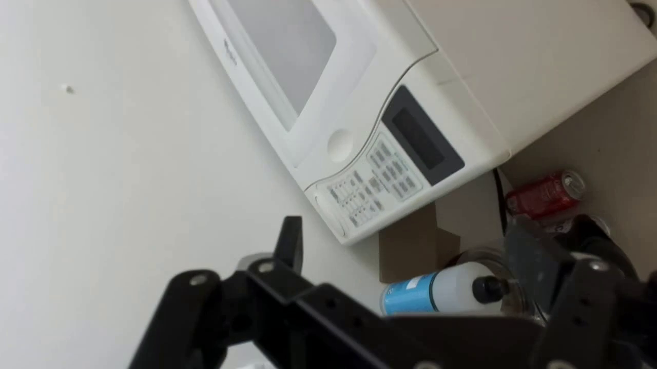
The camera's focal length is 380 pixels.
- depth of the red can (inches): 25
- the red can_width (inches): 2
